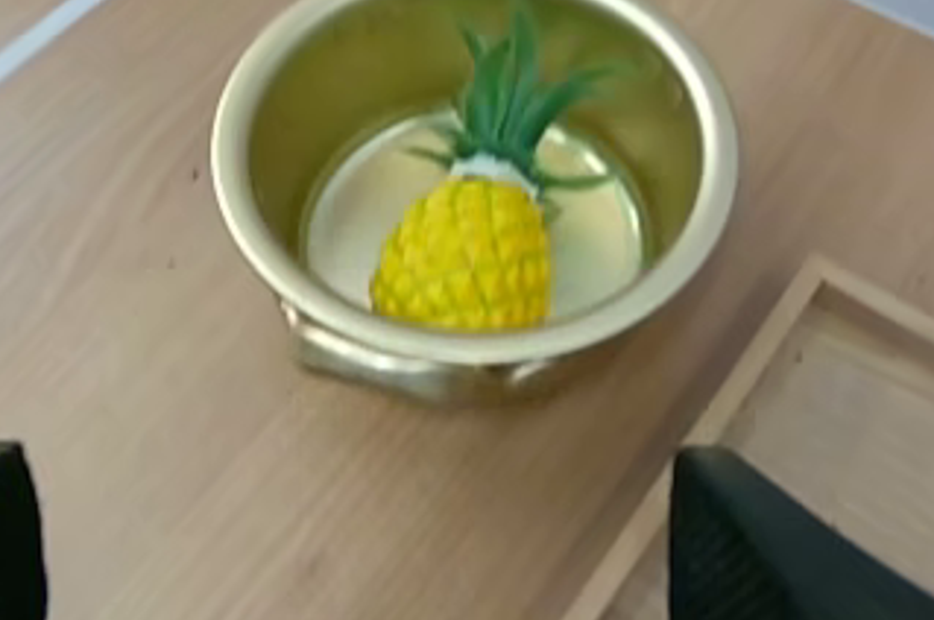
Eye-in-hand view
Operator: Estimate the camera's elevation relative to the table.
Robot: 13.7 inches
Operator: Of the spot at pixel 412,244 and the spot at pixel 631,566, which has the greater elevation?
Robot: the spot at pixel 412,244
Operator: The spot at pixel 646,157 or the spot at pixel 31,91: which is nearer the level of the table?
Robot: the spot at pixel 31,91
